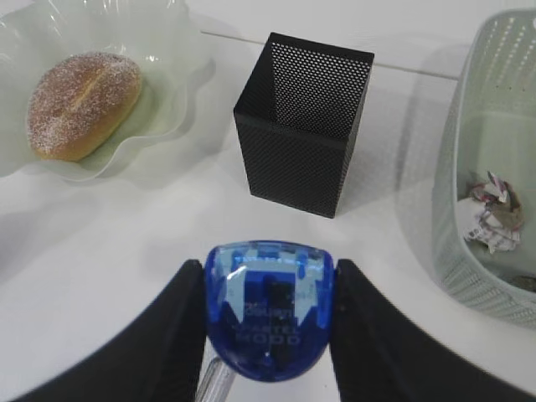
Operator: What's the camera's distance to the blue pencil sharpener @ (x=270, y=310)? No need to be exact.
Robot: roughly 4 inches
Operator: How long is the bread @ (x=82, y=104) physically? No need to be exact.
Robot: roughly 4 inches
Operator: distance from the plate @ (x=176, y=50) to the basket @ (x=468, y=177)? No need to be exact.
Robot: roughly 11 inches
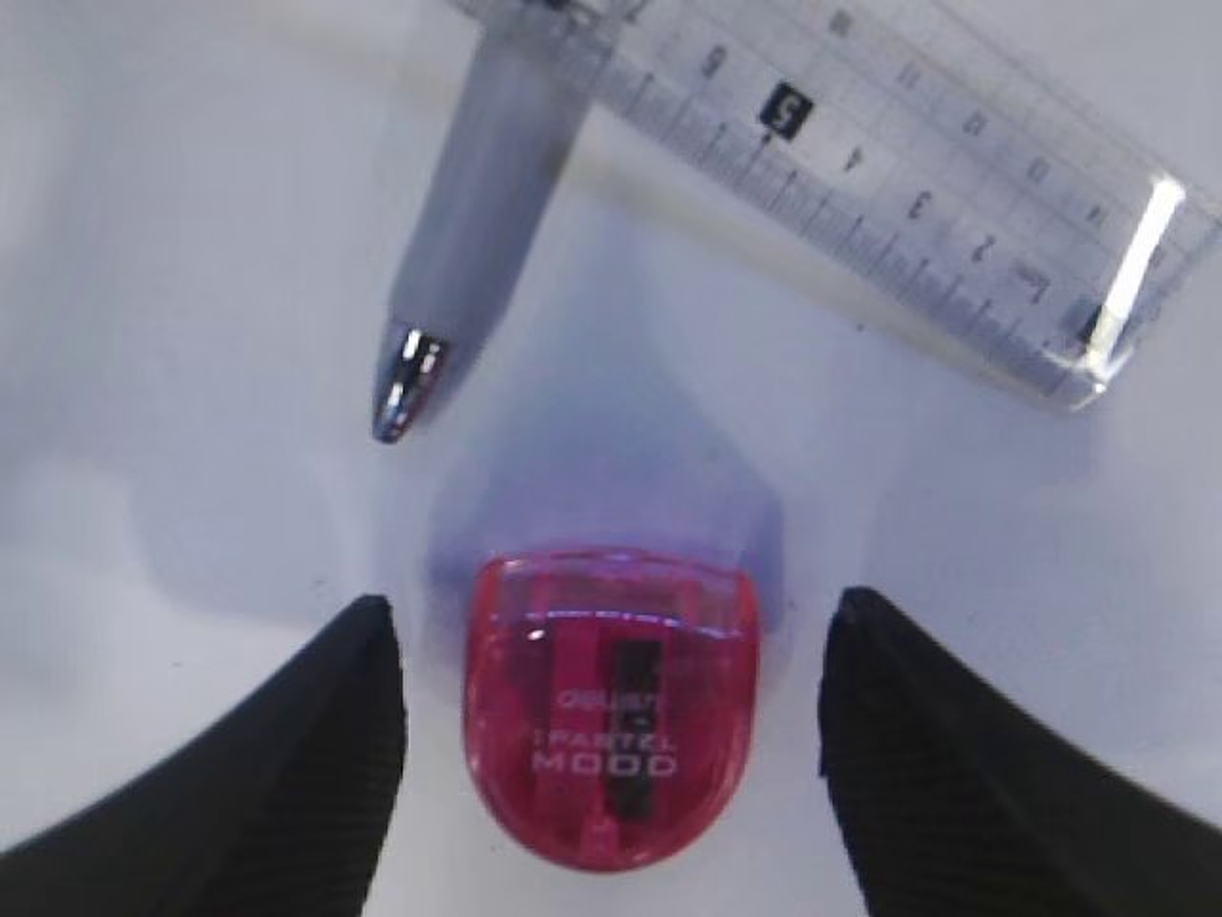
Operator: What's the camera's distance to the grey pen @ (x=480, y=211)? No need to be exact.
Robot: roughly 4 inches
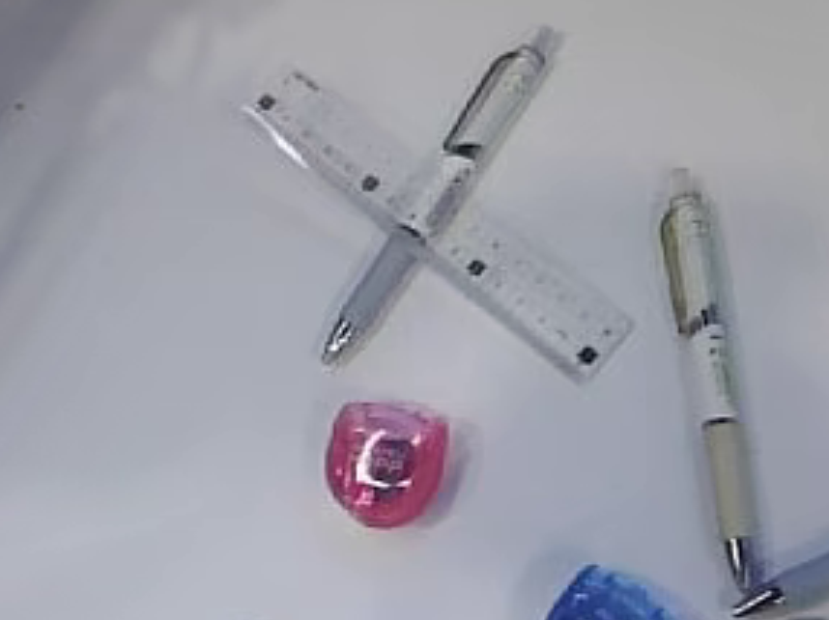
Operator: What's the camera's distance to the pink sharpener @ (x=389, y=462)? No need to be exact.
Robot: roughly 18 inches
